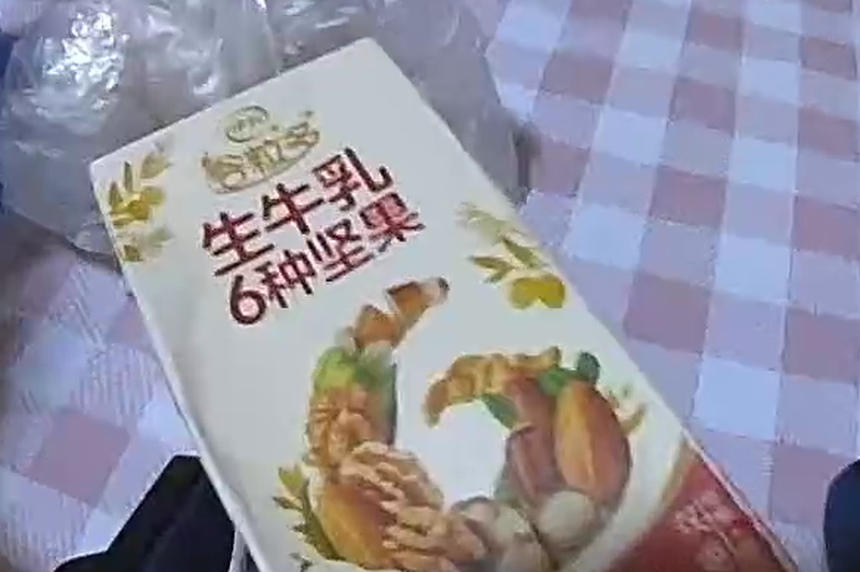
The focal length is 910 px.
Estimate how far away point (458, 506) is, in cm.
9.5
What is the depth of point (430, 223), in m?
0.116
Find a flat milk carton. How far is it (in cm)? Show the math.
Location: (458, 437)
Endpoints: (244, 541), (608, 333)
Size in the image = √((608 − 244)² + (541 − 333)²) = 419 px
Physical size ≈ 4.8 cm
Depth = focal length × physical size / size in the image = 910 × 4.8 / 419 = 10.4 cm
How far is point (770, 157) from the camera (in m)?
0.185
